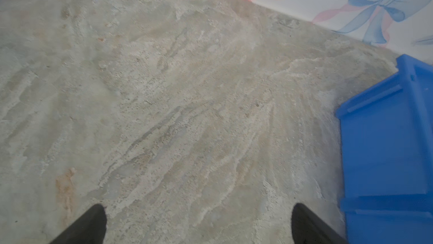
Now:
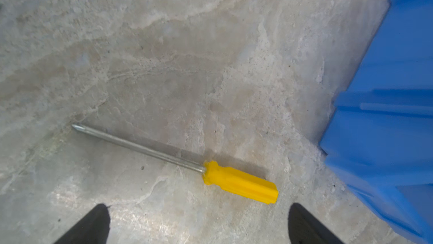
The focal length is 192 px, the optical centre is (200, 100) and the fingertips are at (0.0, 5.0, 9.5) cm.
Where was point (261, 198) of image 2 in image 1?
out of view
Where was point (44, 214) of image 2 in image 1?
out of view
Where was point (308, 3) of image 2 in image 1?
[286, 150]
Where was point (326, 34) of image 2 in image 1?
[308, 162]
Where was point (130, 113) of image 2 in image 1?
out of view
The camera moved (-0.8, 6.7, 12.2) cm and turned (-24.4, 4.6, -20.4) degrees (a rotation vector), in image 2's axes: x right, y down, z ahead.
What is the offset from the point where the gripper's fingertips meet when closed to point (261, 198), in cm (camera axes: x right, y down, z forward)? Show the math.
In image 1: out of view, so can't triangulate
Depth by eye ~ 15.9 cm
Right of the camera ~ 5.1 cm
Down from the camera ~ 7.6 cm
Offset = (right, down, depth) - fingertips = (5.1, 7.6, 15.9) - (0.0, 5.0, 9.5) = (5.1, 2.6, 6.4) cm
If I closed now, would that point be between the fingertips? no
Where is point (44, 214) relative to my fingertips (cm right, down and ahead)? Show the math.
In image 1: out of view, so can't triangulate
Depth by eye ~ 12.1 cm
Right of the camera ~ -9.8 cm
Down from the camera ~ 6.7 cm
Offset = (right, down, depth) - fingertips = (-9.8, 6.7, 12.1) - (0.0, 5.0, 9.5) = (-9.8, 1.7, 2.6) cm
If I closed now, would that point be between the fingertips? no
